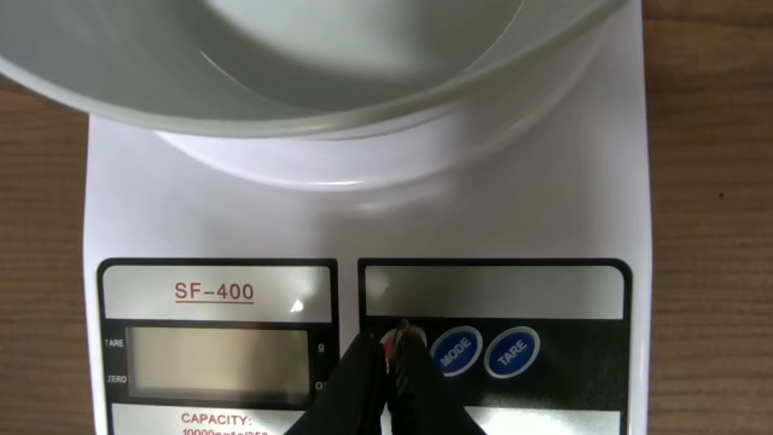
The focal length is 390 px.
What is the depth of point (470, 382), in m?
0.101
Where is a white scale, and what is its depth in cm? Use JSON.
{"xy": [243, 271], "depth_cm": 10.5}
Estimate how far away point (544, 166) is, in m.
0.097
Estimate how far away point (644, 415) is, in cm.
9.8
